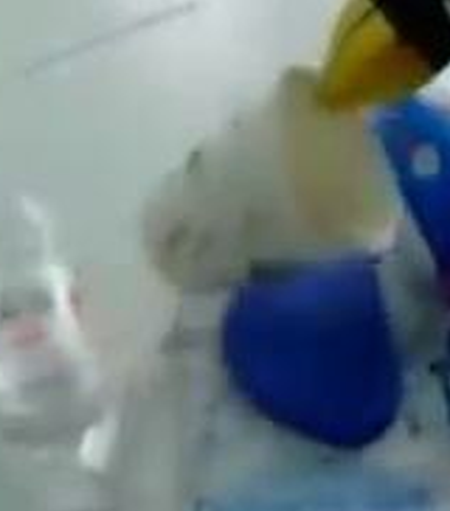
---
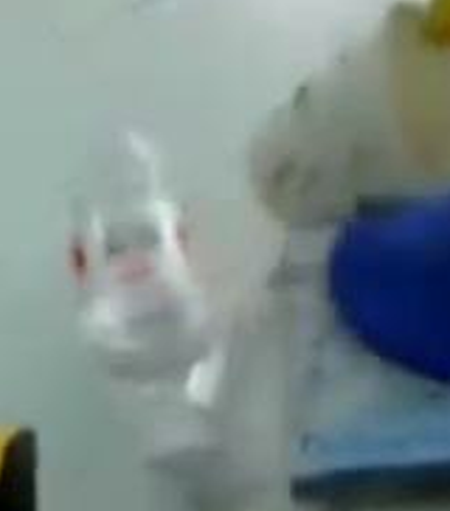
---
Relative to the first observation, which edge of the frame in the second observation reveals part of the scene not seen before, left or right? Left.
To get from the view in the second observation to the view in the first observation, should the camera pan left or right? Right.
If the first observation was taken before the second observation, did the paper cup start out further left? Yes.
